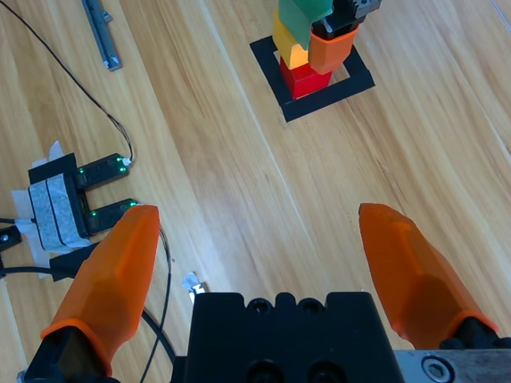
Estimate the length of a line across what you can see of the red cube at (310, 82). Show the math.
Real span ≈ 4.8 cm
Opposite edges: (283, 77), (327, 86)
Span in pixels = √((327 − 283)² + (86 − 77)²) = 45 px
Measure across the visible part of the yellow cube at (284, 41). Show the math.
Real span ≈ 4.4 cm
Opposite edges: (273, 25), (302, 65)
Span in pixels = √((302 − 273)² + (65 − 25)²) = 49 px
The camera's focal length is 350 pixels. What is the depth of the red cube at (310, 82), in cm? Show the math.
Depth = focal length × real span ÷ span in pixels = 350 × 4.8 ÷ 45 = 37.3 cm
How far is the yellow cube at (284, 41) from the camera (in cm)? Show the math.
Depth = focal length × real span ÷ span in pixels = 350 × 4.4 ÷ 49 = 31.4 cm
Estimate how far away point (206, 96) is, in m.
0.383
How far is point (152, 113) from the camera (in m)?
0.385
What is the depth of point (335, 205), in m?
0.353
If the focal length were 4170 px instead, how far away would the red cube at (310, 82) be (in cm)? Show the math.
Depth = focal length × real span ÷ span in pixels = 4170 × 4.8 ÷ 45 = 444.8 cm
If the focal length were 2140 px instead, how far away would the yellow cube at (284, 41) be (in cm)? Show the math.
Depth = focal length × real span ÷ span in pixels = 2140 × 4.4 ÷ 49 = 192.2 cm
